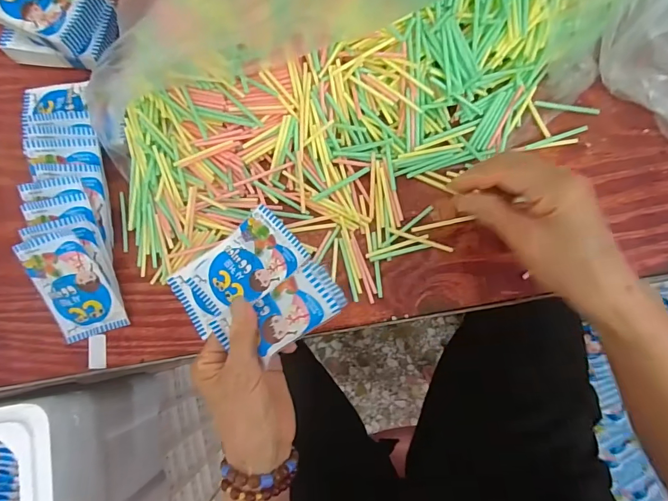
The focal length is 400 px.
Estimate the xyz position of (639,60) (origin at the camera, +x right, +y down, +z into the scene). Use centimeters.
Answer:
(24.1, -15.0, 33.9)

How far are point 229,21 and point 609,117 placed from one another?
0.361 meters

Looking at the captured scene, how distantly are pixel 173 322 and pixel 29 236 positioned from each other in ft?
0.492

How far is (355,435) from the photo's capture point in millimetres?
517

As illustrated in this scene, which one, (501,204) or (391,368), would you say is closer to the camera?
(501,204)

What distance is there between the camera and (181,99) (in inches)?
14.84

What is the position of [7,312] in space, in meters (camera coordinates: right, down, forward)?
(-0.330, 0.063, 0.382)

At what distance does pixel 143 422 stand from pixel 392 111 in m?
0.485

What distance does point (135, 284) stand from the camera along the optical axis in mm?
380

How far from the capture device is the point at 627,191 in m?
0.382

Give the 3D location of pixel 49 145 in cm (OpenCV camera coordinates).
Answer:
(-27.0, -9.9, 36.5)

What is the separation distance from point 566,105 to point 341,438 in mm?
443

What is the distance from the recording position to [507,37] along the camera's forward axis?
0.365 meters

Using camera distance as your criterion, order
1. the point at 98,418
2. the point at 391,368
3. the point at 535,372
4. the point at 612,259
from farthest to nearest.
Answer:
the point at 391,368
the point at 535,372
the point at 98,418
the point at 612,259

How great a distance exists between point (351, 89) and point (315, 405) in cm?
37.9

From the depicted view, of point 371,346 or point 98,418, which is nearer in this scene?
point 98,418

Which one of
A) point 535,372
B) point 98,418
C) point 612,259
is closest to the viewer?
point 612,259

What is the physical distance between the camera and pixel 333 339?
0.989m

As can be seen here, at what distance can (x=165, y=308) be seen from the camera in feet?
1.232

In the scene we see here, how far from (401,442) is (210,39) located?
0.528 meters

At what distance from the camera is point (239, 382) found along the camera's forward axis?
283 millimetres

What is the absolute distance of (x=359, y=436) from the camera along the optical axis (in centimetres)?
51.9

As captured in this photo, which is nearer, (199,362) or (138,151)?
(199,362)
